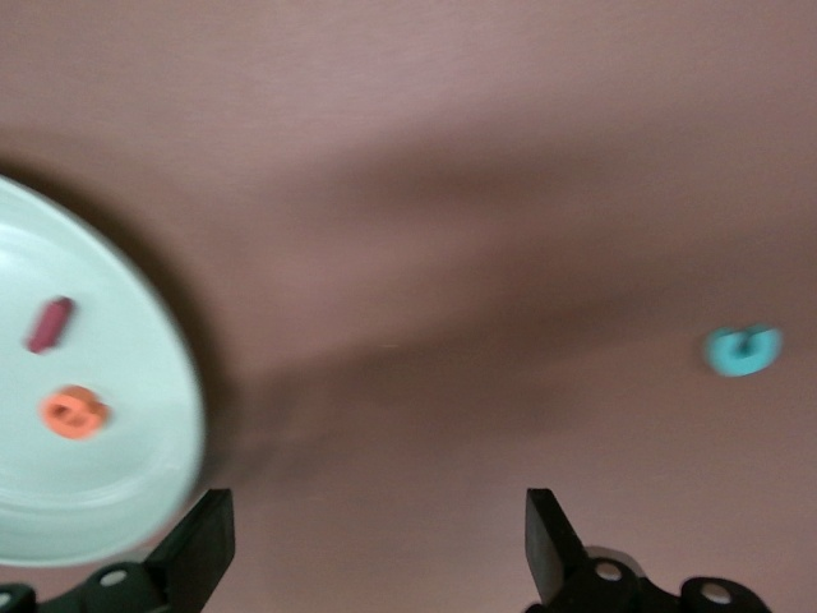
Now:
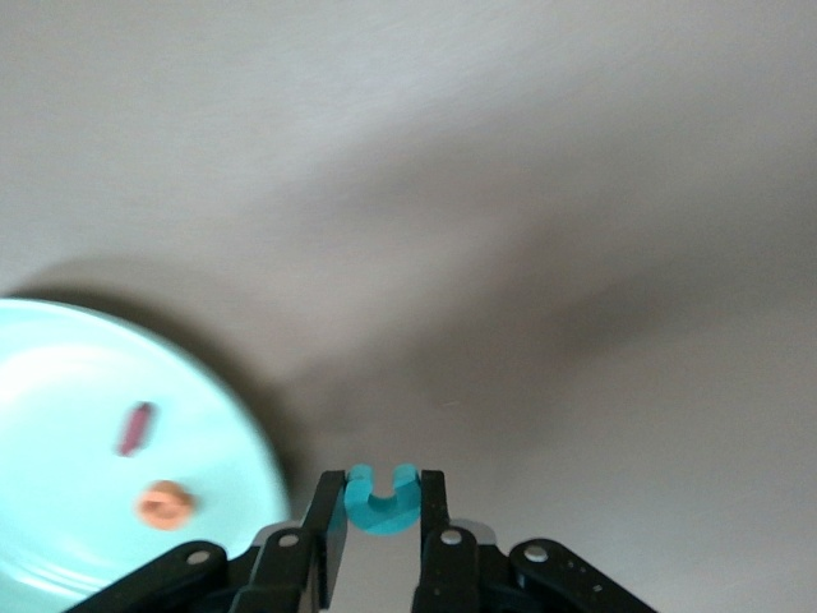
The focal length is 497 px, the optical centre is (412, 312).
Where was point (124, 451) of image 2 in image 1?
[34, 347]
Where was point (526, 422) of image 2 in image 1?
[465, 380]
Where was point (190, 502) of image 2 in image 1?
[103, 413]
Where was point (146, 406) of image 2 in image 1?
[67, 302]
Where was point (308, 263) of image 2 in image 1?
[267, 175]
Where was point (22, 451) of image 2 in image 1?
out of view
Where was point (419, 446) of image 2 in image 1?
[353, 389]
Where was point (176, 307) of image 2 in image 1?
[117, 198]
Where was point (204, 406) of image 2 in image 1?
[132, 311]
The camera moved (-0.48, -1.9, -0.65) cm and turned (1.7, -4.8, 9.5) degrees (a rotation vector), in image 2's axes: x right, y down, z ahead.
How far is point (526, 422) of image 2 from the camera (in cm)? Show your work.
Same point in image 1: (465, 380)
Lens distortion: small
Corrected for the turn = (465, 380) rotated by (-1.7, 4.8, -9.5) degrees = (520, 383)
Disparity in y = 383 − 422 = -39 px
Pixels from centre = 383 − 312 = 71 px
Depth = (focal length × move down − pixels from centre × move ahead) / disparity = (497 × (-1.9) − 71 × (-0.65)) / (-39) = (-944.3 − (-46.15)) / (-39) = -898.15 / (-39) = 23.0 cm
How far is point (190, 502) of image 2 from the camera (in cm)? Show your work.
Same point in image 1: (103, 413)
Lens distortion: small
Corrected for the turn = (103, 413) rotated by (-1.7, 4.8, -9.5) degrees = (177, 468)
Disparity in y = 468 − 502 = -34 px
Pixels from centre = 468 − 312 = 156 px
Depth = (focal length × move down − pixels from centre × move ahead) / disparity = (497 × (-1.9) − 156 × (-0.65)) / (-34) = (-944.3 − (-101.4)) / (-34) = -842.9 / (-34) = 24.8 cm
